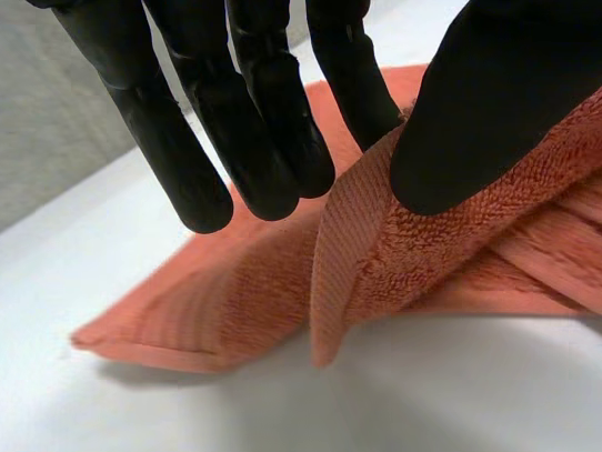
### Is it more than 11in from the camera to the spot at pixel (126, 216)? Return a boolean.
True

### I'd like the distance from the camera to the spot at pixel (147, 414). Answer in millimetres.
170mm

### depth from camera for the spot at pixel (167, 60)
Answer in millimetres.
592mm

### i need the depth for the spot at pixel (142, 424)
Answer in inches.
6.6in

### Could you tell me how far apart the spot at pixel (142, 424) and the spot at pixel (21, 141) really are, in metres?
0.477m

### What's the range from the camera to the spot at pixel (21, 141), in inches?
20.5in

